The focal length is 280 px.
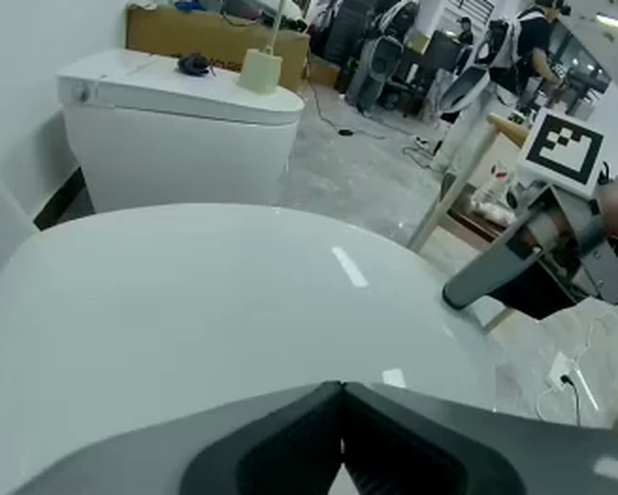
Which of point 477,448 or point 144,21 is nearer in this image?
point 477,448

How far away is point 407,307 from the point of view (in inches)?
8.41

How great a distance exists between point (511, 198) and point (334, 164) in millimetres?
1586

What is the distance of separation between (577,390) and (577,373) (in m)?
0.112

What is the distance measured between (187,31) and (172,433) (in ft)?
4.799

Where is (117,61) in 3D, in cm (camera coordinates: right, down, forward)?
(-58.5, -55.1, 68.5)

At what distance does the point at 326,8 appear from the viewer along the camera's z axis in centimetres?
356.5

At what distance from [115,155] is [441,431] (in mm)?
911

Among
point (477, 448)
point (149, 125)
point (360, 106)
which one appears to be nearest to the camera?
point (477, 448)

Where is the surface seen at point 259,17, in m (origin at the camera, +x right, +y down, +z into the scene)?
(-0.260, -1.089, 1.133)

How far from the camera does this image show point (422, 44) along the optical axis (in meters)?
3.263

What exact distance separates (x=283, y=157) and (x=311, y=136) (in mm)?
1251

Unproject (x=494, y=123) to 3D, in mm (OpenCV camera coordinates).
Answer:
(420, -289, 540)

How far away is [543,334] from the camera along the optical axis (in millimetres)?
1062

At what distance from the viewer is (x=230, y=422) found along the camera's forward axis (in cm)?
7.5

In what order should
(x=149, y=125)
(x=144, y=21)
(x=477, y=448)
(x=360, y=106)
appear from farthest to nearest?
(x=360, y=106) > (x=144, y=21) > (x=149, y=125) > (x=477, y=448)

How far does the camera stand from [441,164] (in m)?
2.238

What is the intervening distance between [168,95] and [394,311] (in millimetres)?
711

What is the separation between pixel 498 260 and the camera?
0.643 feet

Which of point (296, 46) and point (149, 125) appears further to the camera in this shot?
point (296, 46)

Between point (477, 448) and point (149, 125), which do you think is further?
point (149, 125)

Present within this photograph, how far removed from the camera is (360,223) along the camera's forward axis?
52.27 inches

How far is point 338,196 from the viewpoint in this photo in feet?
4.777
